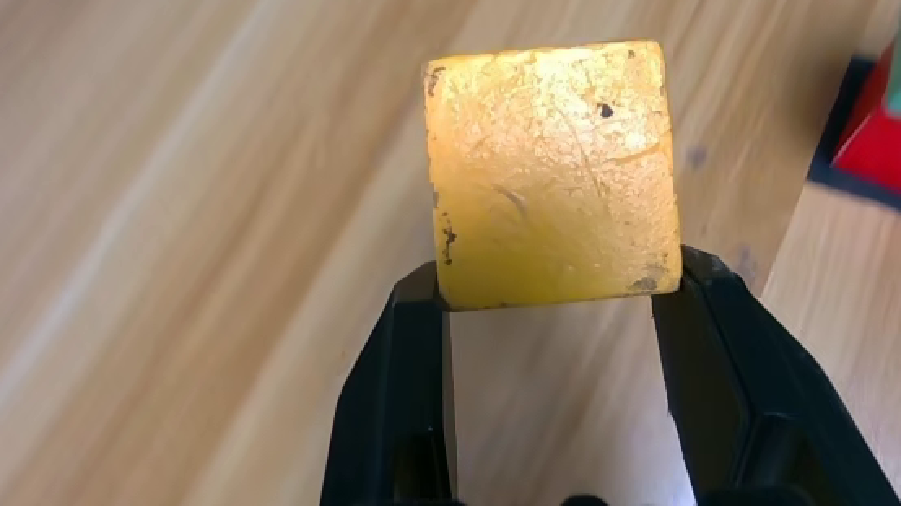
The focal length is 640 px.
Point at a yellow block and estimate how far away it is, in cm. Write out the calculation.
Location: (550, 139)
Edge pixels: (541, 48), (563, 301)
Apparent size = √((563 − 541)² + (301 − 48)²) = 254 px
Actual size ≈ 3.9 cm
Depth = focal length × actual size / apparent size = 640 × 3.9 / 254 = 9.8 cm
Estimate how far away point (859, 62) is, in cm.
22.4
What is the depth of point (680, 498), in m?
0.185
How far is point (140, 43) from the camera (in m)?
0.273
